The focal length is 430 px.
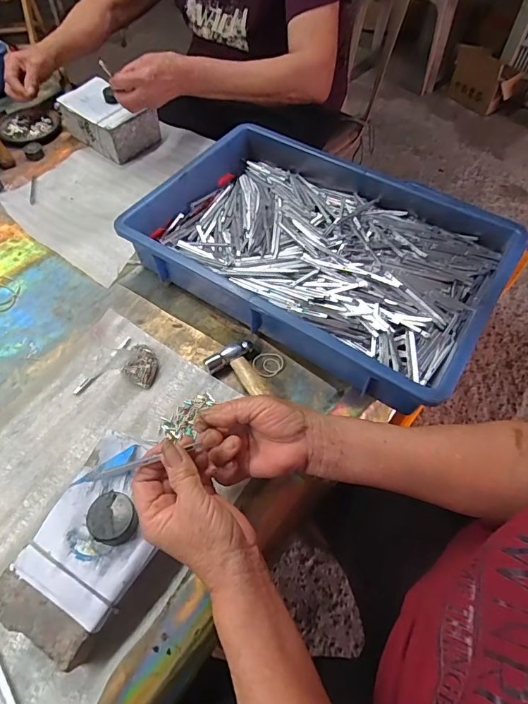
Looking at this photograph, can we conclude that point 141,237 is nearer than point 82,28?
Yes

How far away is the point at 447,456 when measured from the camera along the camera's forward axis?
1.178 feet

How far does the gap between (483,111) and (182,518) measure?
186.5 centimetres

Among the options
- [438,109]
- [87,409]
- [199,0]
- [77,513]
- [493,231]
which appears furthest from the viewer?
[438,109]

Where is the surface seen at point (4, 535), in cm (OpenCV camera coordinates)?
(-23.6, 16.6, 38.3)

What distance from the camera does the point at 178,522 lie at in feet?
1.00

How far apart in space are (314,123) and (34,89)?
1.825 ft

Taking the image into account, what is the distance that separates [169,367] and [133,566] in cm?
21.4

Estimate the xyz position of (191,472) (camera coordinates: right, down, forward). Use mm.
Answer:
(-56, 92, 327)

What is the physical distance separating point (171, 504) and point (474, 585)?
0.686ft

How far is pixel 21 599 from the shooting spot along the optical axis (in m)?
0.33

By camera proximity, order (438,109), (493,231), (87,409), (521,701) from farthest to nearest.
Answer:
1. (438,109)
2. (493,231)
3. (87,409)
4. (521,701)

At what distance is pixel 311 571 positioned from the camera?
857 millimetres

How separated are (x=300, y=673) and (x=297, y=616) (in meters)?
0.61

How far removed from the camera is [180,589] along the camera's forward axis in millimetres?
373

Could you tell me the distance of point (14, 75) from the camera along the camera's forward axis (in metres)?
0.69

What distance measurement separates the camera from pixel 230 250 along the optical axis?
562 mm

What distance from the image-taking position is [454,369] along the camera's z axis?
0.42 metres

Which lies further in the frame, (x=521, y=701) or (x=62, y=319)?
(x=62, y=319)

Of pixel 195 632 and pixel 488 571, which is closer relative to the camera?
pixel 488 571

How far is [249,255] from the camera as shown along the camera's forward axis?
1.821 ft

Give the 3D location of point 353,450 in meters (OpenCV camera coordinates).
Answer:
(0.076, 0.084, 0.371)

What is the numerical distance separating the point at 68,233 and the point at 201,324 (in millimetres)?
250
